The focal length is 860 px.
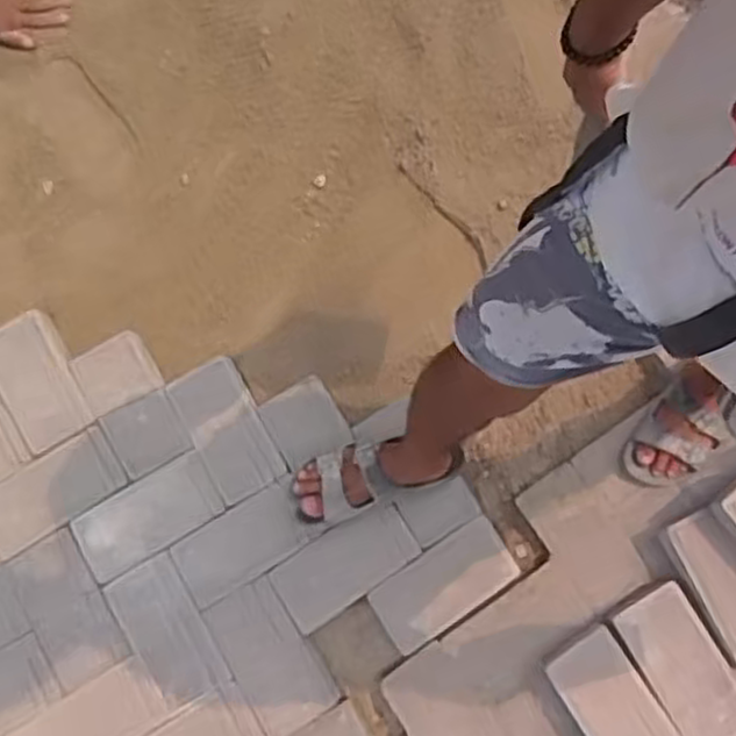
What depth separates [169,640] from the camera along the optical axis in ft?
4.119

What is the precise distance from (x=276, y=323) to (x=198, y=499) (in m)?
0.283

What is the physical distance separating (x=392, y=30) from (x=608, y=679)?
3.452 feet

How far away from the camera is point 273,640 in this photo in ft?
4.107

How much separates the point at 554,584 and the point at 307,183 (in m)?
0.726

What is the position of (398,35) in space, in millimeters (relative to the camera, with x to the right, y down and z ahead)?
(50, -564, 1411)

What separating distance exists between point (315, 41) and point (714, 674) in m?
1.134

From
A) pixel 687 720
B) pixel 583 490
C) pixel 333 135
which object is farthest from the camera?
pixel 333 135

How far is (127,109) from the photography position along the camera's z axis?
1410 millimetres

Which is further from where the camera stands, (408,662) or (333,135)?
(333,135)

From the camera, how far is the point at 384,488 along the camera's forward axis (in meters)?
1.204

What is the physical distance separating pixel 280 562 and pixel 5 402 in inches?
18.40

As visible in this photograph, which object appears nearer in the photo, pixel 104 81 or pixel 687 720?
pixel 687 720

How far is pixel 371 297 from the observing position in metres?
1.355

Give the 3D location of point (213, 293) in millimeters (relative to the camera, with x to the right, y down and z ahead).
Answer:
(-241, -118, 1355)

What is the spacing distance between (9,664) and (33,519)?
0.194 meters

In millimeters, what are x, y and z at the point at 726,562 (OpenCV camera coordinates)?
(474, 255, 1139)

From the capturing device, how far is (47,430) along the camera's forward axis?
50.66 inches

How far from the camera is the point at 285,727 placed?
1.230 meters

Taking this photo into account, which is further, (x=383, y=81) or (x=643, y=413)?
(x=383, y=81)

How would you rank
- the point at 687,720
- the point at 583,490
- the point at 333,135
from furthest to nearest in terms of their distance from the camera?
the point at 333,135 > the point at 583,490 > the point at 687,720

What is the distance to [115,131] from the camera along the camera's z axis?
1408mm

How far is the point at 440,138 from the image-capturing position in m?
1.381
